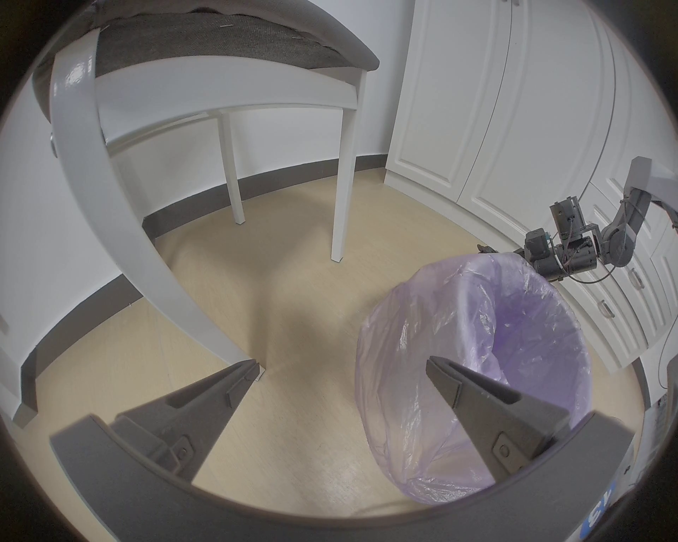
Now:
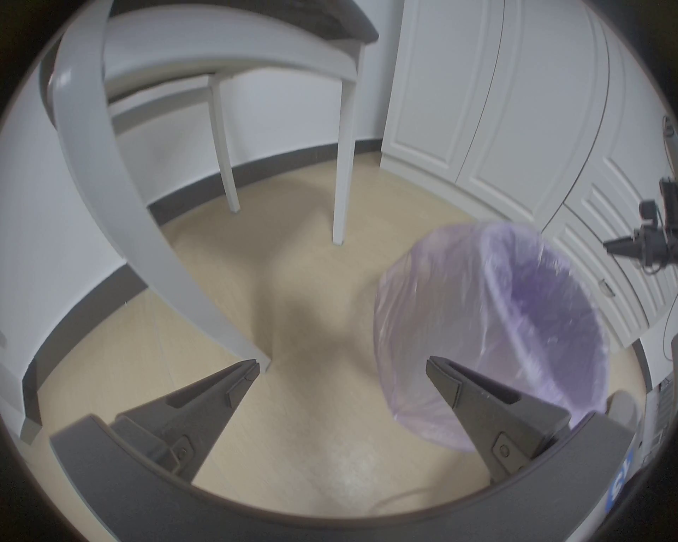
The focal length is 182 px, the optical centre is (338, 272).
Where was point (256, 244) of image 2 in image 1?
[258, 256]
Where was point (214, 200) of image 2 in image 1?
[221, 210]
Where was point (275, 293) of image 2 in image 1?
[272, 306]
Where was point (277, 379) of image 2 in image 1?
[269, 387]
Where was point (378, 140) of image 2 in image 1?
[384, 156]
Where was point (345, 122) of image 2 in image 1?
[345, 147]
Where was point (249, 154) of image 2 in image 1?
[256, 167]
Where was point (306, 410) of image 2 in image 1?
[294, 419]
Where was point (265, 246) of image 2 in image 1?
[267, 259]
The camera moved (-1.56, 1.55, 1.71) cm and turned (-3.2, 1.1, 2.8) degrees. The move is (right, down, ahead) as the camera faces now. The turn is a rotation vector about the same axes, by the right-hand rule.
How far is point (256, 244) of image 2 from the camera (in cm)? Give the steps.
Match in image 1: (258, 256)
Lens distortion: small
Corrected for the turn = (258, 256) rotated by (3.2, -1.1, -2.8) degrees = (252, 250)
Parallax in y = 250 − 244 = 6 px, too small to triangulate
Depth by eye ≈ 44.9 cm
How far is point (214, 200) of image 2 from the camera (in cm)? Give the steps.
Match in image 1: (221, 210)
Lens distortion: too large to triangulate
Depth by eye ≈ 57.8 cm
